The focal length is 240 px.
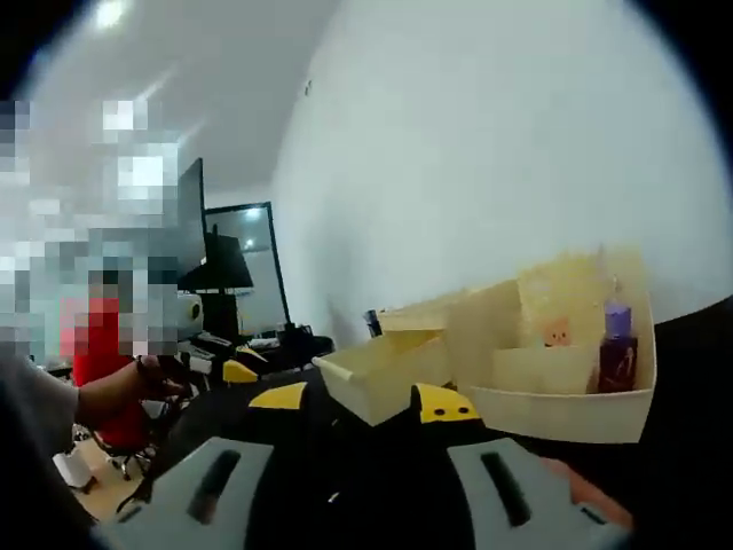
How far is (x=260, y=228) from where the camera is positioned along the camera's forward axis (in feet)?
8.225

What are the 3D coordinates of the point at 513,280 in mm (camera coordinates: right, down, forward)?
(218, 9, 310)

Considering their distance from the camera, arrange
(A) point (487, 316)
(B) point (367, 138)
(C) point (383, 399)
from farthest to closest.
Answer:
(B) point (367, 138) → (A) point (487, 316) → (C) point (383, 399)

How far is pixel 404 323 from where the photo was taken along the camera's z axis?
0.995 feet

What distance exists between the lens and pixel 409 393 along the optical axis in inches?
8.35

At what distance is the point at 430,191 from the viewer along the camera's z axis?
57.4cm

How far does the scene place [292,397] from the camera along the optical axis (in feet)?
0.292

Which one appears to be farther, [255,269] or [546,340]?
[255,269]

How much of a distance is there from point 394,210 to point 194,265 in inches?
24.49

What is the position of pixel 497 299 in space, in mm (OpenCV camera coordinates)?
(171, 33, 280)

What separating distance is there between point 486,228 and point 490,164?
0.136m

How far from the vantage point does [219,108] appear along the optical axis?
1.159 metres

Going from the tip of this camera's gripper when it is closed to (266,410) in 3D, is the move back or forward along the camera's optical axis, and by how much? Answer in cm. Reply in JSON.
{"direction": "back", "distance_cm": 5.4}

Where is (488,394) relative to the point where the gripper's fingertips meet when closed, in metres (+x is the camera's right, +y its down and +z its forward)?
(0.111, 0.064, 0.069)

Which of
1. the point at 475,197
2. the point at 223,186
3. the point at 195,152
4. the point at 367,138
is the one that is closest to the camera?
the point at 475,197

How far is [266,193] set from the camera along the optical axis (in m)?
2.462

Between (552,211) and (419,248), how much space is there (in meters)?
0.374

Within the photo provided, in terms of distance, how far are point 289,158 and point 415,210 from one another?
1459 mm

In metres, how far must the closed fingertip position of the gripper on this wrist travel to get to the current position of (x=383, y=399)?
0.093

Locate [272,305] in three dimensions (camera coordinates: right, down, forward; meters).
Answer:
(-1.015, 0.336, 2.468)

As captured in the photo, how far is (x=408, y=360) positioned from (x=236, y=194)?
273.0 cm

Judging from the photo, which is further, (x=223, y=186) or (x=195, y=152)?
(x=223, y=186)

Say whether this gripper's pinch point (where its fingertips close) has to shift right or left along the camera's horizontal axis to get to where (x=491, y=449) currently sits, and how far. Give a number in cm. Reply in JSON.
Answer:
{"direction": "right", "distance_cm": 2.7}

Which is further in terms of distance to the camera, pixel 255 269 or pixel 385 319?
pixel 255 269

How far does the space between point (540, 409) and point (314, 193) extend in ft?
4.408

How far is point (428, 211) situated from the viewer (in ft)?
1.935

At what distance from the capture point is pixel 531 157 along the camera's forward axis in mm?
329
